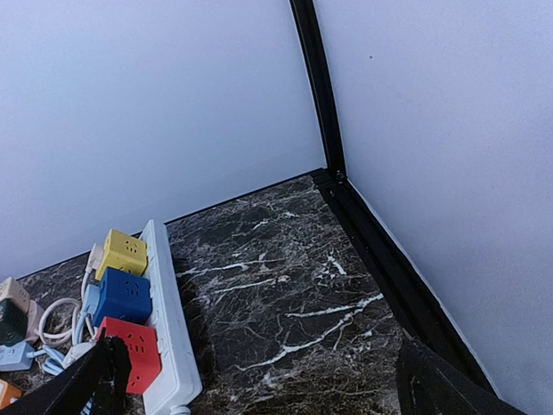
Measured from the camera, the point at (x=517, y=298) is 18.8 centimetres away.
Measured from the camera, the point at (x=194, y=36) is 42.1 centimetres away.
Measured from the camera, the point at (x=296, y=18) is 41.9 centimetres away.
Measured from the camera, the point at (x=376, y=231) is 43.6 centimetres away.
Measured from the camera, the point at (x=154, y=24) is 39.3 centimetres away.
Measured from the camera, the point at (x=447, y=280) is 30.1 centimetres away.
